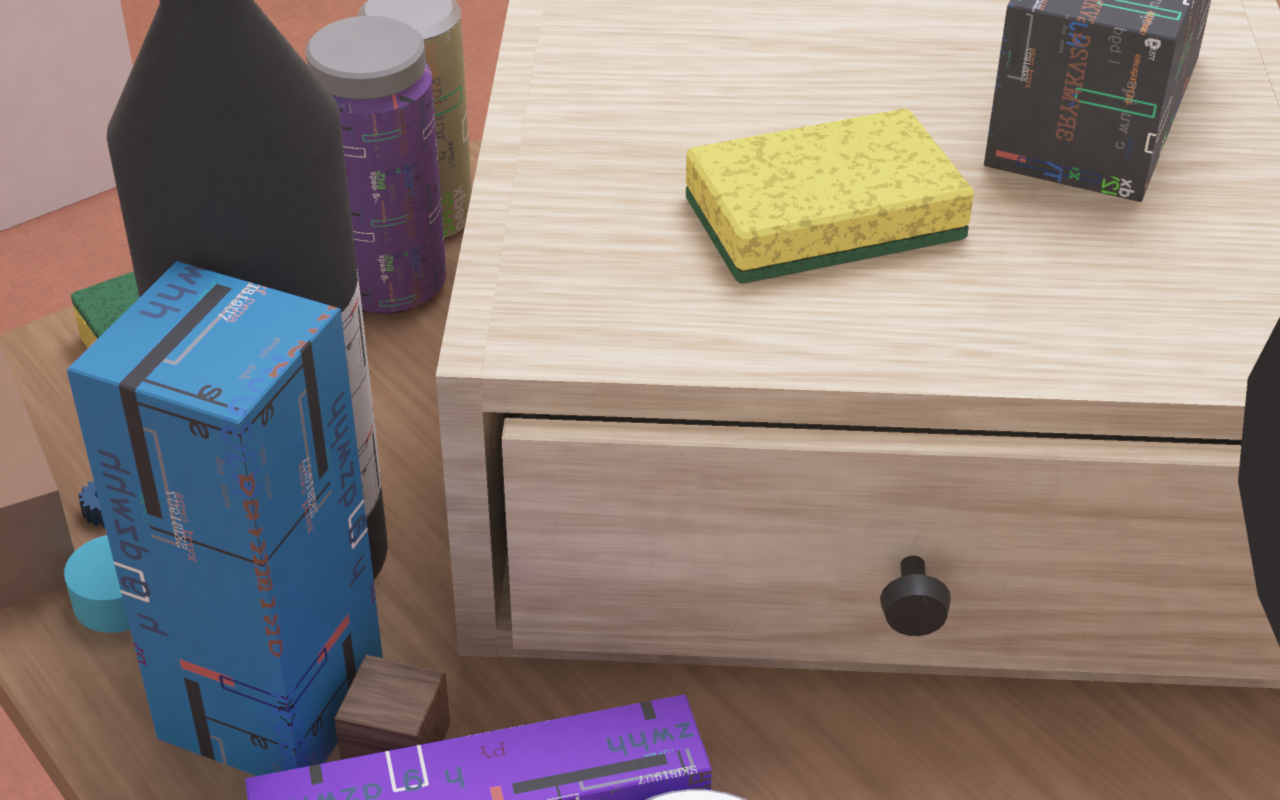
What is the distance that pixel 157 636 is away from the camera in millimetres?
766

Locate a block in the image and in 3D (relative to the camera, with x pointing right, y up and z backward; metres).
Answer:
[392,708], at (-0.099, -0.124, -0.785)

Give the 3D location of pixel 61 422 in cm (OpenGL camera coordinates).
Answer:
(-28.6, -1.1, -96.5)

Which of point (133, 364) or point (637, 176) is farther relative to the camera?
point (637, 176)

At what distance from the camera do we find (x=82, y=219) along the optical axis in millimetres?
2202

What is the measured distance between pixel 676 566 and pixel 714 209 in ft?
0.480

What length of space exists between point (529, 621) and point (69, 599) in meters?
0.217

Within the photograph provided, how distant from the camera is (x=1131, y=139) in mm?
818

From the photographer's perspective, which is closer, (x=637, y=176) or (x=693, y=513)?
(x=693, y=513)

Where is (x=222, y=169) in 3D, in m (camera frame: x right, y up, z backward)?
(-0.152, 0.084, -0.712)

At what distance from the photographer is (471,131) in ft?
7.680

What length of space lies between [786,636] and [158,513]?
0.868 ft

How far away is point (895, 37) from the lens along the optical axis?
937 millimetres

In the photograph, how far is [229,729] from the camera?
2.582 feet

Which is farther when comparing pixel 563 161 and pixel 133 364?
pixel 563 161

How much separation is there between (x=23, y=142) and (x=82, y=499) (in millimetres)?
1337

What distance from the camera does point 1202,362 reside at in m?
0.756

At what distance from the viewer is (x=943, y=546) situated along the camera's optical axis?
2.550ft
